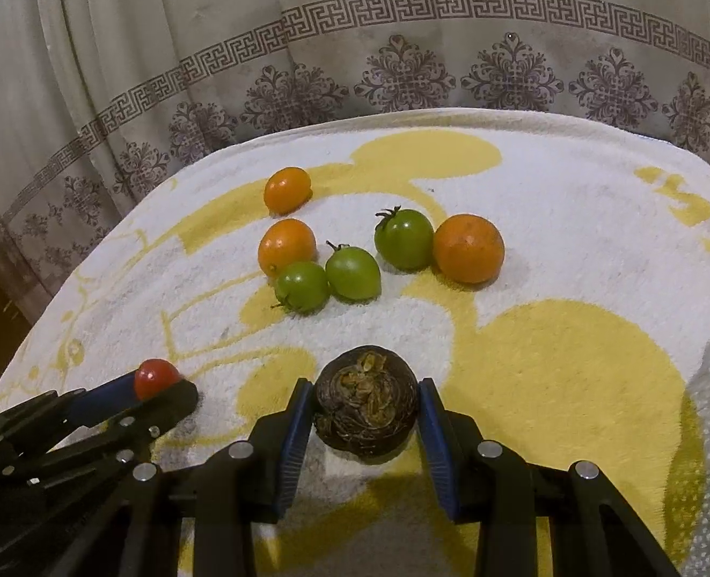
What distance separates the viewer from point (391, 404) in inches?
4.09

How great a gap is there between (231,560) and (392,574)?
78mm

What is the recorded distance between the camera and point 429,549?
3.48 inches

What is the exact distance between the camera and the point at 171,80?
429 millimetres

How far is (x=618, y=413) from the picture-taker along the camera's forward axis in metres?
0.100

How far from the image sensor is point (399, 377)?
11.0 cm

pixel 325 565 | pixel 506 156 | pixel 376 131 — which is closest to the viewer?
pixel 325 565

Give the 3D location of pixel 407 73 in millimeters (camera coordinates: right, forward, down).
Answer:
(71, 389, -304)

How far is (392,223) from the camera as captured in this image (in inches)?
7.09

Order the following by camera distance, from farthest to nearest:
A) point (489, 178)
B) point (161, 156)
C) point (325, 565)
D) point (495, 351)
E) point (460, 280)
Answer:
point (161, 156), point (489, 178), point (460, 280), point (495, 351), point (325, 565)

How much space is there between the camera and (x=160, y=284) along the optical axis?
237mm

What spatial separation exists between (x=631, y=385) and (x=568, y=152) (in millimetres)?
239

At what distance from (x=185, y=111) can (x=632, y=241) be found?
660mm

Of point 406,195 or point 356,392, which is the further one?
point 406,195

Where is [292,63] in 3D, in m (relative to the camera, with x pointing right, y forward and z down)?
(-0.094, 0.405, -0.339)

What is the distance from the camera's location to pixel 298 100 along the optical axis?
45.3 centimetres

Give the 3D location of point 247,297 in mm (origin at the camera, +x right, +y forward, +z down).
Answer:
(-70, 208, 5)

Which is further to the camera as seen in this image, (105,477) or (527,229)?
(527,229)

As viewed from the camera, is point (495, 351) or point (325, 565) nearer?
point (325, 565)

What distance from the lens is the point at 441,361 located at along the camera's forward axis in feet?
0.477

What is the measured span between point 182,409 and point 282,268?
0.098 meters

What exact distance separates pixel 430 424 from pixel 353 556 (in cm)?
6.2

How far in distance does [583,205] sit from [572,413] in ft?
0.521
